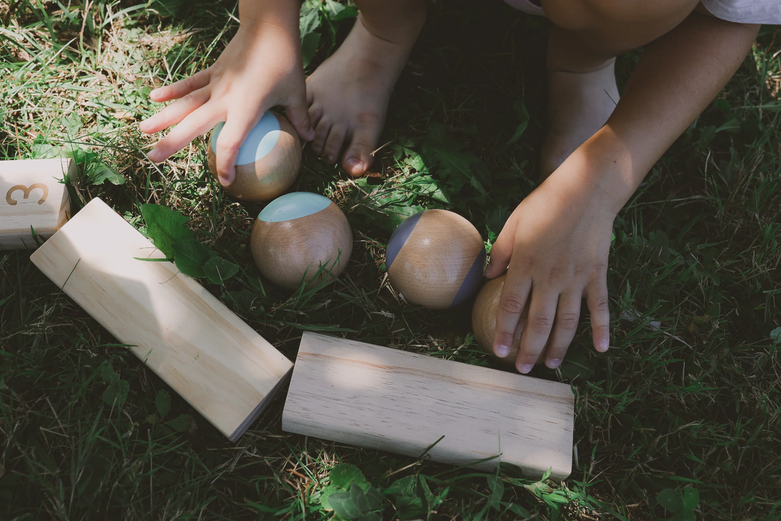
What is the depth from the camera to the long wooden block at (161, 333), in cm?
47.7
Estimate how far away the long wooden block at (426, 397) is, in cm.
46.7
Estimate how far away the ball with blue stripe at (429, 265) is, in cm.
48.4
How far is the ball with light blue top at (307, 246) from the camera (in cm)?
48.4
